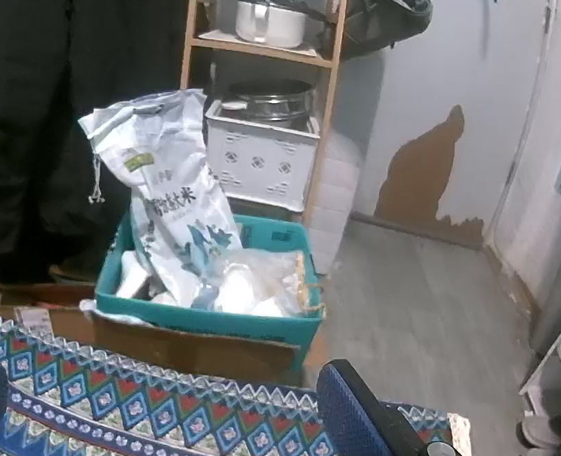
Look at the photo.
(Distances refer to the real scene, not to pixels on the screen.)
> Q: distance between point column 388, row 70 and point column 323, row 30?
0.687 meters.
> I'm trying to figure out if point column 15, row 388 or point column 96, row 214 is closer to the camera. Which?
Point column 15, row 388.
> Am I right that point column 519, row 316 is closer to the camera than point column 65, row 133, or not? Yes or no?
No.
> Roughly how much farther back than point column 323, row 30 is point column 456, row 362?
0.260 meters.
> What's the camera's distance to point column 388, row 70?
1.479 meters.
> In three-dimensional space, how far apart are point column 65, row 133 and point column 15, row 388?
0.452 meters.
